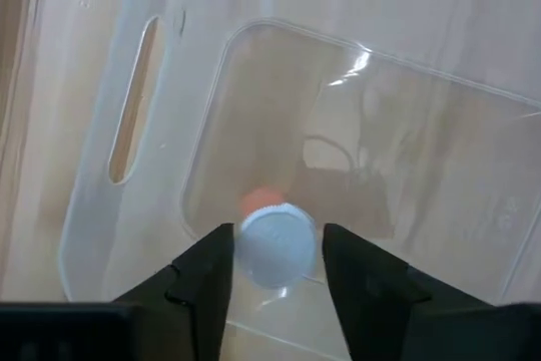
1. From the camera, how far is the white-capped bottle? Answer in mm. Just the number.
105
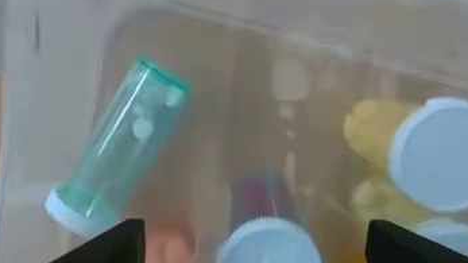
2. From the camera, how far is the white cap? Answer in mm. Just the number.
103
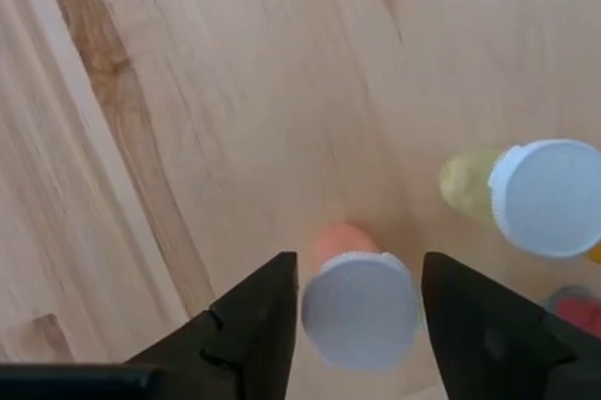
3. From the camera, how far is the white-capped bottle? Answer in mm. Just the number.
101
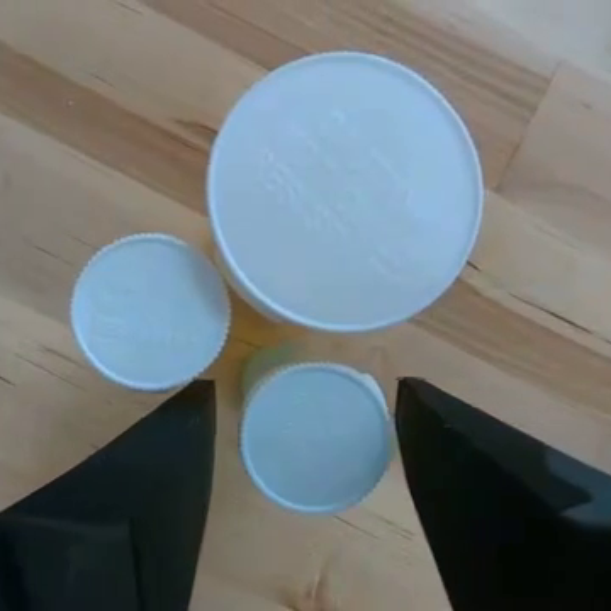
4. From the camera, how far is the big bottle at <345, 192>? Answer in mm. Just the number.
88
